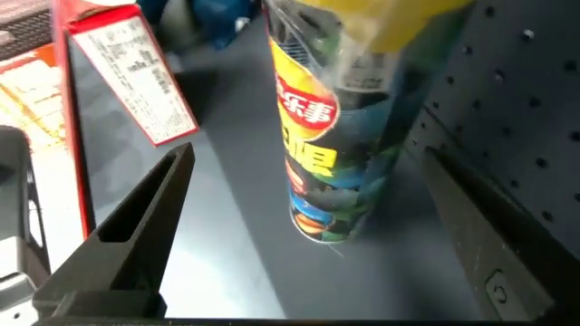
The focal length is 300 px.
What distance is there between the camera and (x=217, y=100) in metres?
0.338

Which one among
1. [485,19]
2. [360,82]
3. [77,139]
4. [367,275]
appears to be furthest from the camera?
[77,139]

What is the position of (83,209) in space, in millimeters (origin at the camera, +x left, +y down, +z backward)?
(190, 47, -276)

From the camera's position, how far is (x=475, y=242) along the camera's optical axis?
0.087 metres

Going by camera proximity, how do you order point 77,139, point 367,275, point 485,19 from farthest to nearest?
point 77,139 → point 367,275 → point 485,19

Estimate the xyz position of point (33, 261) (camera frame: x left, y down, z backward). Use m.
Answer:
(0.329, 0.132, -0.383)

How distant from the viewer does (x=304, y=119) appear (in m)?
0.125

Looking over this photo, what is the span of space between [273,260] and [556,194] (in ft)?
0.646

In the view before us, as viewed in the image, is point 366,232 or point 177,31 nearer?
point 366,232

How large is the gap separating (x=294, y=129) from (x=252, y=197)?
15.4 cm

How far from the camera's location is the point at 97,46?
20.5 cm

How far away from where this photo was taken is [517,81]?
169mm

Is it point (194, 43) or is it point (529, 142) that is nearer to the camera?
point (529, 142)

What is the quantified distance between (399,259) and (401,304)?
3.4 cm

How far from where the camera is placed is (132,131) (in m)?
0.320

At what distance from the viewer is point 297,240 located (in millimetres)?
255

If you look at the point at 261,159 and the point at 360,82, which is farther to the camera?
the point at 261,159

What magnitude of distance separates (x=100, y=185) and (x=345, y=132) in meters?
0.269

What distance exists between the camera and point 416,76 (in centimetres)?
10.3

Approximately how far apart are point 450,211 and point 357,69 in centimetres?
5.7

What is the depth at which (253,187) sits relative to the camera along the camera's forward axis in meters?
0.282

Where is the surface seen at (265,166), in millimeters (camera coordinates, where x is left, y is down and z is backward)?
(23, 6, -292)

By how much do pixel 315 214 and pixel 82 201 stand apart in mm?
230
